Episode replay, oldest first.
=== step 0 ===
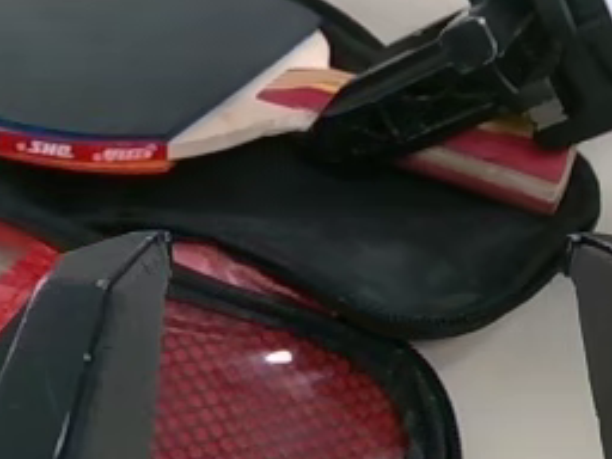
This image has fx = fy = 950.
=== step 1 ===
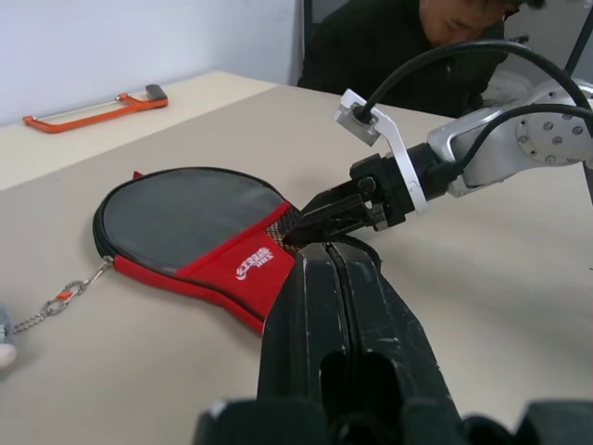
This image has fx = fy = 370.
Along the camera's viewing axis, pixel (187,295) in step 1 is two hundred eighty-one millimetres out.
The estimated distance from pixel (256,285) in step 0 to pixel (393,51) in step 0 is eighty-seven millimetres.
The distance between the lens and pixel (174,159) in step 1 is four hundred eighty-four millimetres.
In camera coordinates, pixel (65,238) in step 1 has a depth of three hundred thirty millimetres.
